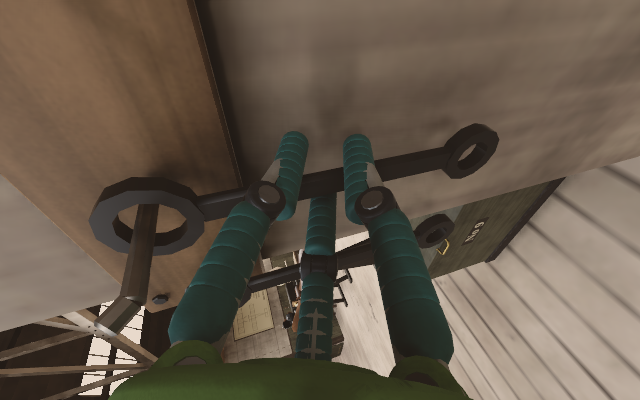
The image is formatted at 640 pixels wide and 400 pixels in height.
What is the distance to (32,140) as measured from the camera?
0.328ft

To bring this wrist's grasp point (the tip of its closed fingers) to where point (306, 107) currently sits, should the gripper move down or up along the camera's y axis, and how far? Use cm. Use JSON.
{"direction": "up", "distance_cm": 3.7}

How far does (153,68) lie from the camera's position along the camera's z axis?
97mm

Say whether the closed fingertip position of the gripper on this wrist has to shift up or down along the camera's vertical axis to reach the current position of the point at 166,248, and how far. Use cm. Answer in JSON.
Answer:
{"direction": "down", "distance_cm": 3.6}

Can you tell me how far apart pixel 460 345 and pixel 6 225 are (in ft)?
8.72

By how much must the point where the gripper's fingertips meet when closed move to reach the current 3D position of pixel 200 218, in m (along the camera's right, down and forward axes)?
(-0.055, 0.022, -0.015)

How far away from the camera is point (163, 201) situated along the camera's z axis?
4.05 inches

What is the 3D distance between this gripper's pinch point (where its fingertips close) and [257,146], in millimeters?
47

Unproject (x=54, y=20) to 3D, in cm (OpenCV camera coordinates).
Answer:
(-8.2, -5.5, 8.1)

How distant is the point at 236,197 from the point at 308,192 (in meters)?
0.03

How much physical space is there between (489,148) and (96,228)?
19.3 centimetres

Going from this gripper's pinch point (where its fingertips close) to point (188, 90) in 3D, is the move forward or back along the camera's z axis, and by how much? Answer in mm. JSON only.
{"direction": "back", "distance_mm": 23}

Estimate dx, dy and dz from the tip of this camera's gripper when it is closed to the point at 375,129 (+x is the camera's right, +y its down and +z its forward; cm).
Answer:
(3.4, -3.2, 4.1)

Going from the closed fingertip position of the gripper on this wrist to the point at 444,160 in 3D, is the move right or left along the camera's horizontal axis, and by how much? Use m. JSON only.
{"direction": "right", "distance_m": 0.066}

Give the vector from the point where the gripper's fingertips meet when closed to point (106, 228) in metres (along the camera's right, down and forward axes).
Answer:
(-0.086, 0.025, -0.027)

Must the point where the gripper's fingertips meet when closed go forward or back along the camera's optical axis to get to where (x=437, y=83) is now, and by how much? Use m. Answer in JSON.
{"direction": "forward", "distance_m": 0.033}

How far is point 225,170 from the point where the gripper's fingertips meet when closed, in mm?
52

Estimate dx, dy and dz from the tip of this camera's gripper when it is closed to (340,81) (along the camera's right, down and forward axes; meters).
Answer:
(0.009, -0.050, 0.012)

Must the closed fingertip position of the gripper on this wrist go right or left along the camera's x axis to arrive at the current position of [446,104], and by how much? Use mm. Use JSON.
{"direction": "right", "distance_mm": 83}

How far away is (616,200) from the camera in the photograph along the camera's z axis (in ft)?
3.33
